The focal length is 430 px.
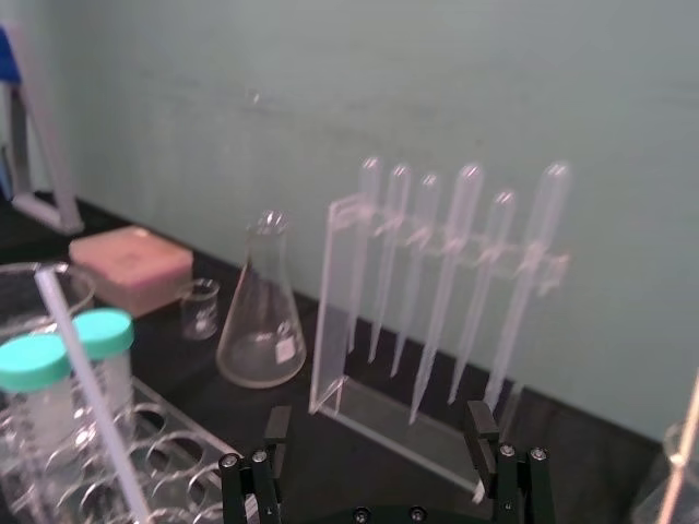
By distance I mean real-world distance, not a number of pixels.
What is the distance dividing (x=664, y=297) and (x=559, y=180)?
468mm

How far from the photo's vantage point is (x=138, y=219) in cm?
119.6

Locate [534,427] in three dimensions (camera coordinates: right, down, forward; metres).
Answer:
(0.163, 0.143, 0.385)

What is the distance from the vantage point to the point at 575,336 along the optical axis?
2.150 ft

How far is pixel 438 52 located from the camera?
24.76 inches

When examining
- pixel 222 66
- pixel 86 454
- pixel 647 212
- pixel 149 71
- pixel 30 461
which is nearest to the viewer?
pixel 30 461

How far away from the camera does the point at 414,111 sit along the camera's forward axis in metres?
0.68

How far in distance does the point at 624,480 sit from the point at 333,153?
0.64 metres

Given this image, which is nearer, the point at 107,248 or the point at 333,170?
the point at 107,248

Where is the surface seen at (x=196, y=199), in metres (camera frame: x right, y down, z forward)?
(-0.380, -0.168, 1.033)

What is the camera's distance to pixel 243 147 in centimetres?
89.6

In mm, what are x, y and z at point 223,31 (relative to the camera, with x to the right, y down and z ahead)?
(-252, -459, 823)

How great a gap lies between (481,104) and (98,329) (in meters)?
0.57

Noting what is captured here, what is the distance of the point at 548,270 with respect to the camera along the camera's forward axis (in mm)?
251

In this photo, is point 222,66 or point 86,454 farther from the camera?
point 222,66

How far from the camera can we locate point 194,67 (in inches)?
35.11

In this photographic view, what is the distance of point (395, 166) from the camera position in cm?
72.5

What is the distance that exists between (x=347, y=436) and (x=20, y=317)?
0.27 meters

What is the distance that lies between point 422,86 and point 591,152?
0.857ft

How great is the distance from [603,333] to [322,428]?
0.48 m

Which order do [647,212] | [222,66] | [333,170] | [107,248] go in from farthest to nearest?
[222,66]
[333,170]
[647,212]
[107,248]

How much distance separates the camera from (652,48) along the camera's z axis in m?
0.50

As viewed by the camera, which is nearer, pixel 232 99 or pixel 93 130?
pixel 232 99
